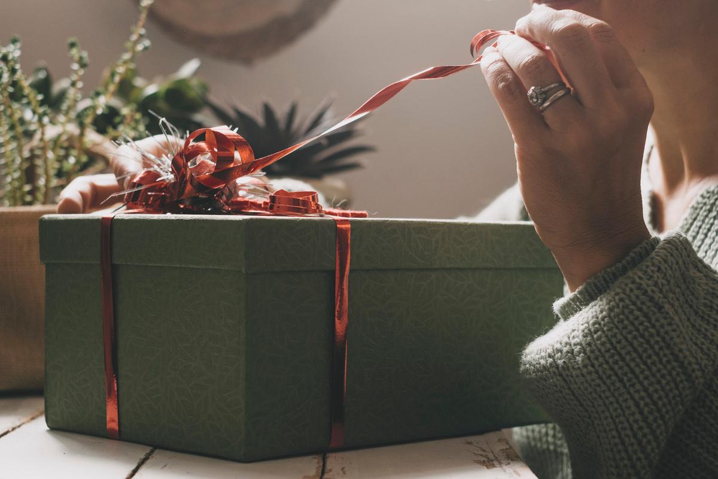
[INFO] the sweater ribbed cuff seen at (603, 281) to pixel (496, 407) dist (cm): 11
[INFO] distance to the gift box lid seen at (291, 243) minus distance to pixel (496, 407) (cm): -7
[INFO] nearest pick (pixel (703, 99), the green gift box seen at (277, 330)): green gift box seen at (277, 330)
